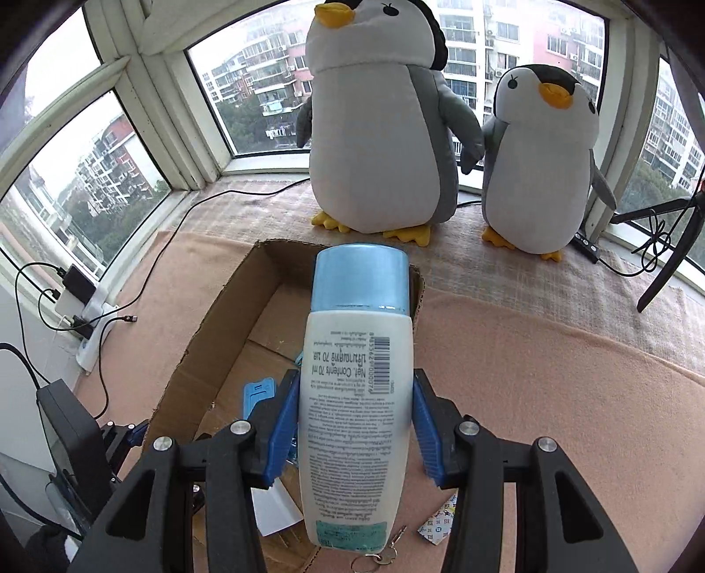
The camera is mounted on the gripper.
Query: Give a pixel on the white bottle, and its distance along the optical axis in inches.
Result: (x=355, y=397), 3.5 inches
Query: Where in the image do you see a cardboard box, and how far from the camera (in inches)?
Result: (x=220, y=326), 8.9 inches
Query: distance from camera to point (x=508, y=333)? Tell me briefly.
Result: Point (x=508, y=333) lies at roughly 9.0 inches from the camera.
